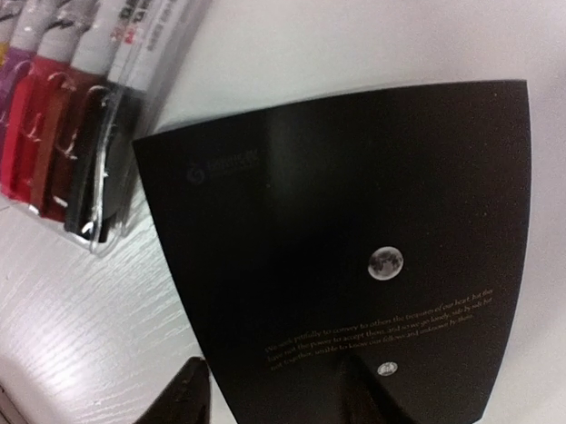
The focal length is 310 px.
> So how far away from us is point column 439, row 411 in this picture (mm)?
109 mm
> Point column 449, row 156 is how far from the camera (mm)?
75 mm
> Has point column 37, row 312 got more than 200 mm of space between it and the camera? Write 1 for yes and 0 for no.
0
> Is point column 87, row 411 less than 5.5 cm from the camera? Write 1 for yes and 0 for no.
0
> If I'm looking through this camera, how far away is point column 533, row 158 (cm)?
7.8 cm
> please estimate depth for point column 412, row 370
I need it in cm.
9.8 cm
